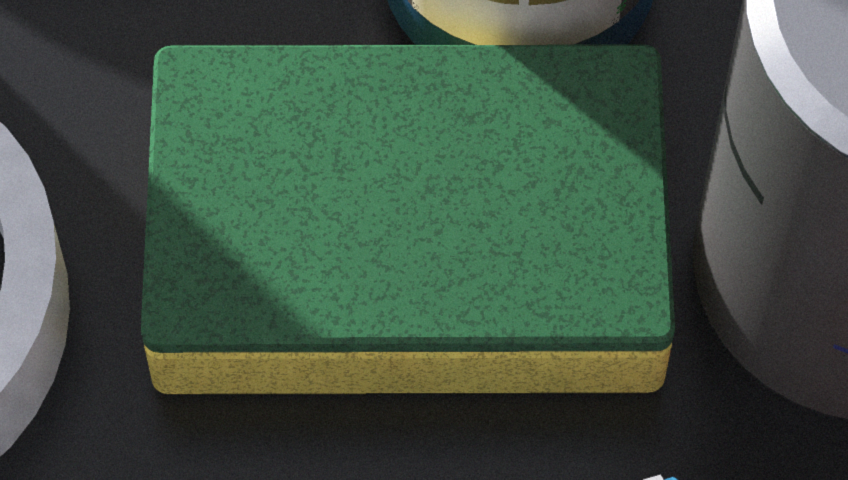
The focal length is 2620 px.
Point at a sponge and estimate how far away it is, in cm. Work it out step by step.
Location: (407, 220)
Endpoints: (146, 219), (668, 219)
Span in the image = 668 - 146 = 522 px
Physical span ≈ 10.6 cm
Depth = focal length * physical span / span in the image = 2620 * 10.6 / 522 = 53.2 cm
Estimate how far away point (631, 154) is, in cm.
54.1
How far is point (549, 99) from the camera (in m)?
0.55
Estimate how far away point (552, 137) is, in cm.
54.2
